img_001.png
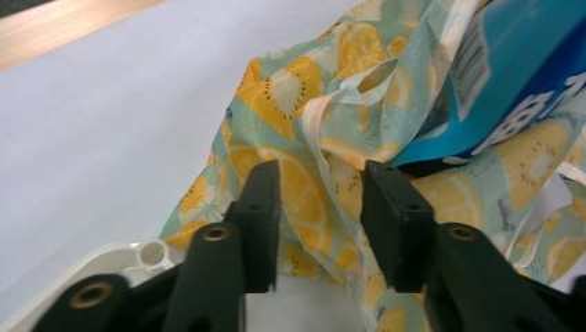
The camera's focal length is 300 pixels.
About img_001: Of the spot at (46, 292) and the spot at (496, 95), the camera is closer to the spot at (496, 95).
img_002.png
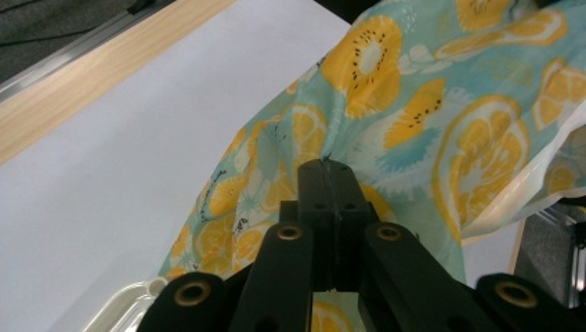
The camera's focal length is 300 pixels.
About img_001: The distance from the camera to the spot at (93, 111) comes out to 23.1 centimeters.
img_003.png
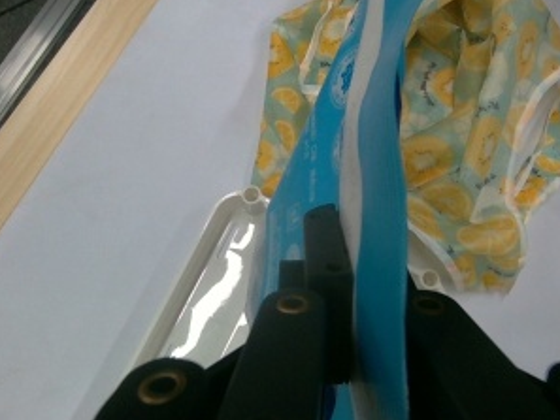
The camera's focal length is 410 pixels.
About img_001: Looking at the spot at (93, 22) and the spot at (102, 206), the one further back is the spot at (93, 22).
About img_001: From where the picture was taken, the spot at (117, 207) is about 20.5 centimeters away.
